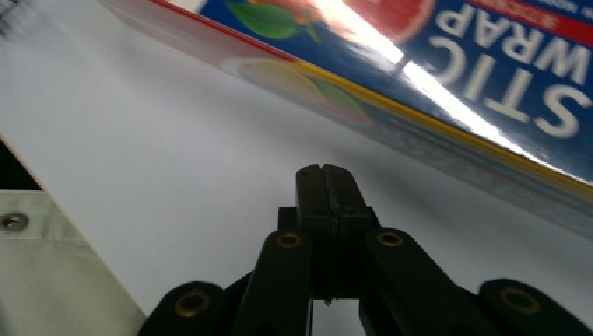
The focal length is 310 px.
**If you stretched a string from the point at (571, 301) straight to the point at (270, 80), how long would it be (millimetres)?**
About 167 millimeters

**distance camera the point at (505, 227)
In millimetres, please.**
About 141 millimeters

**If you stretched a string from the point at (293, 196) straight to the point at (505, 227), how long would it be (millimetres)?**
About 101 millimeters

